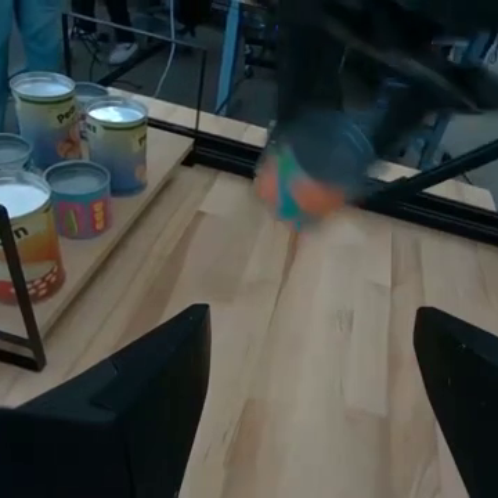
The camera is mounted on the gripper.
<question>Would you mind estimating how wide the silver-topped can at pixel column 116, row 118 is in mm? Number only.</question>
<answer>61</answer>
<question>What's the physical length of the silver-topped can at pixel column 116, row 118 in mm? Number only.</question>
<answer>110</answer>
